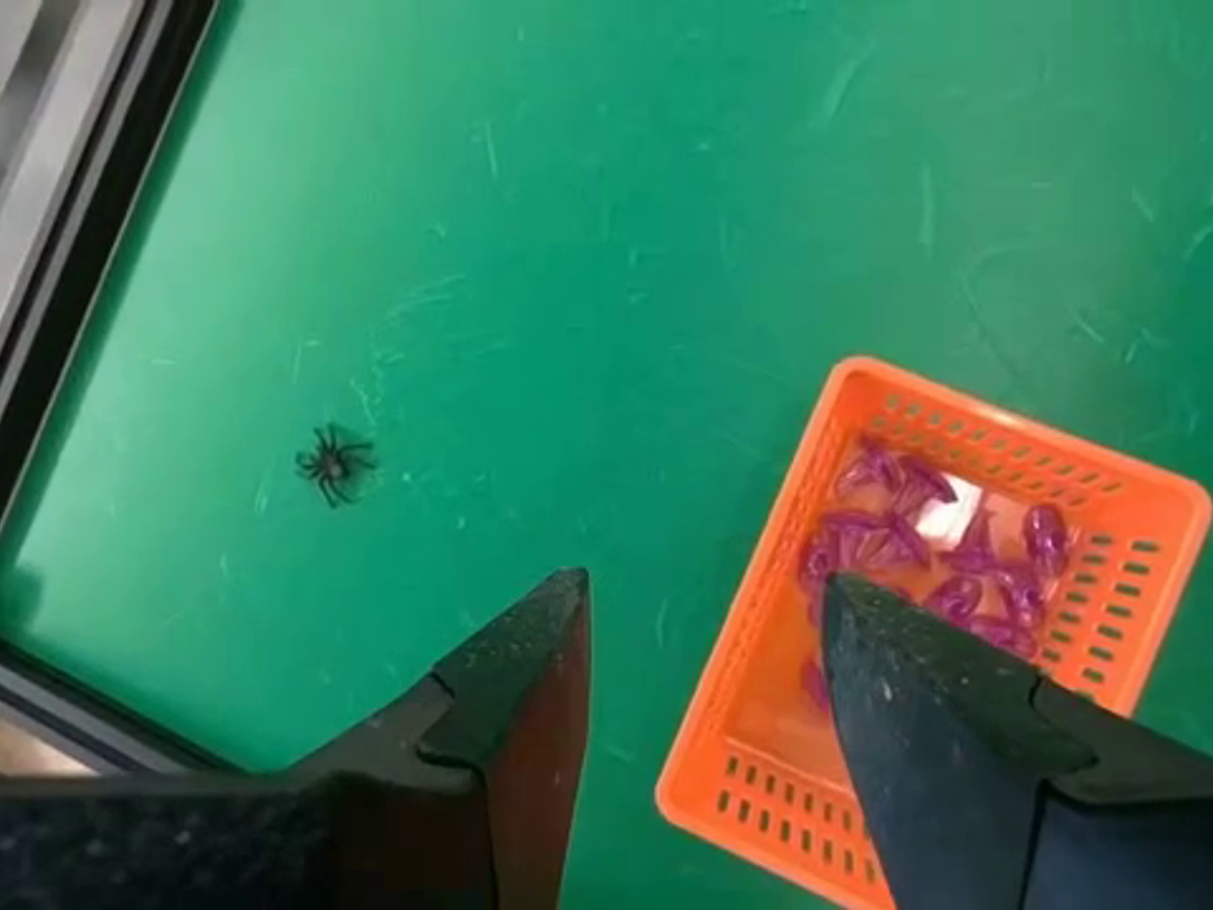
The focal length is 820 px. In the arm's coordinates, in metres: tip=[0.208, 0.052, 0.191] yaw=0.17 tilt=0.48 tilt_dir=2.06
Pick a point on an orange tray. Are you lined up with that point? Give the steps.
Orange tray: at (754, 787)
Going straight down, the gripper lands at: (744, 575)
Offset right in the picture: about 0.001 m
Offset up in the picture: about -0.073 m
Picture right, in the arm's axes = (cos(yaw), sin(yaw)) = (cos(0.17), sin(0.17)) = (0.986, 0.169)
Picture up, in the arm's axes = (-sin(yaw), cos(yaw)) = (-0.169, 0.986)
Move = offset right * picture right + offset up * picture up = 0.001 * (0.986, 0.169) + (-0.073) * (-0.169, 0.986) = (0.013, -0.072) m
Target = tip + move = (0.208, 0.052) + (0.013, -0.072) = (0.221, -0.020) m
Distance to move = sqrt(0.013^2 + (-0.072)^2) = 0.073 m
Lined up (within 0.02 m)? 0.073 >= 0.02, so no
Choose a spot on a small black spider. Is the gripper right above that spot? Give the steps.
Small black spider: at (332, 466)
Going straight down, the gripper lands at: (744, 575)
Offset right in the picture: about -0.169 m
Offset up in the picture: about 0.042 m
Picture right, in the arm's axes = (cos(yaw), sin(yaw)) = (cos(0.17), sin(0.17)) = (0.986, 0.169)
Picture up, in the arm's axes = (-sin(yaw), cos(yaw)) = (-0.169, 0.986)
Move = offset right * picture right + offset up * picture up = -0.169 * (0.986, 0.169) + 0.042 * (-0.169, 0.986) = (-0.174, 0.013) m
Target = tip + move = (0.208, 0.052) + (-0.174, 0.013) = (0.034, 0.065) m
Distance to move = sqrt((-0.174)^2 + 0.013^2) = 0.174 m
Lined up (within 0.02 m)? 0.174 >= 0.02, so no
